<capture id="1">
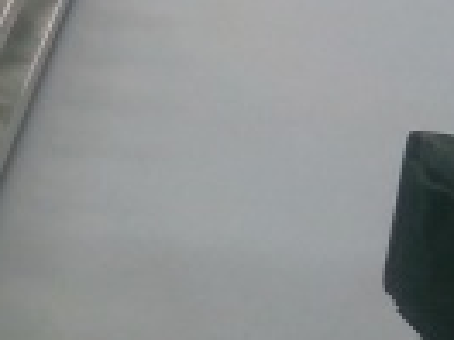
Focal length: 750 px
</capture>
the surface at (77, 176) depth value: 9.0 inches.
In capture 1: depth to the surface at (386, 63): 10.7 inches.
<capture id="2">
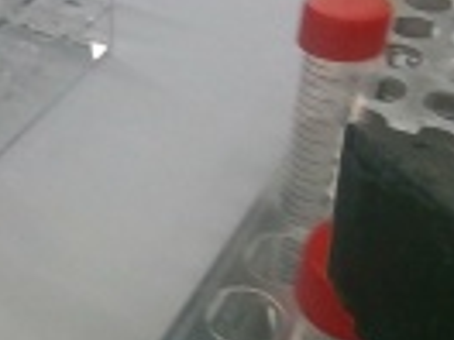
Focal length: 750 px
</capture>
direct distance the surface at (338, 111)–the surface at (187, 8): 10.9 inches.
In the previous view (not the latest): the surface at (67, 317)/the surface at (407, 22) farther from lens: The surface at (407, 22).
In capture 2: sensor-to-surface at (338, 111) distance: 7.8 inches.
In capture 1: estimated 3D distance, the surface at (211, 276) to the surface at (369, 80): 3.9 inches.
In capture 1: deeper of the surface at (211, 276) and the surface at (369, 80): The surface at (369, 80).
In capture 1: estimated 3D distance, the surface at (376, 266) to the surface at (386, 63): 3.5 inches.
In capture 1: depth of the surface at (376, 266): 8.2 inches.
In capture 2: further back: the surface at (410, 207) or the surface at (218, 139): The surface at (218, 139).
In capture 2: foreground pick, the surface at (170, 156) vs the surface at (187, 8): The surface at (170, 156).
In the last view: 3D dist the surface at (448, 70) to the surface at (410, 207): 8.2 inches.
